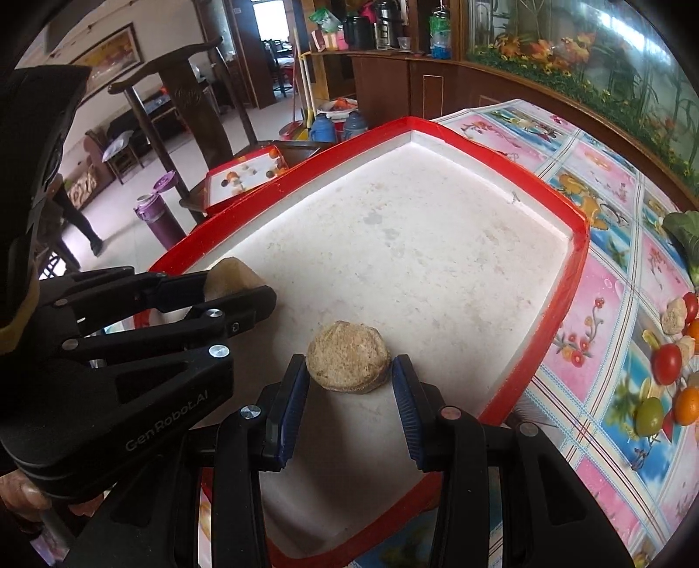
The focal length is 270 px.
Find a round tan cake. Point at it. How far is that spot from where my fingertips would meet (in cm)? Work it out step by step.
Where the fingertips would meet: pixel (349, 366), depth ≈ 12.9 cm
Round tan cake: pixel (348, 364), depth ≈ 10.6 cm
Ahead = object depth - fingertip depth = 10.6 - 12.9 = -2.3 cm
Right of the fingertips ≈ 0.0 cm
Down from the fingertips ≈ -0.8 cm
Straight-line distance = √(ahead² + right² + down²) = √((-2.3)² + 0.0² + (-0.8)²) = 2.4 cm
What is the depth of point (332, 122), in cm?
137.4
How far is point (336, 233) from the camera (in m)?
0.183
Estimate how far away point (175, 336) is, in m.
0.078
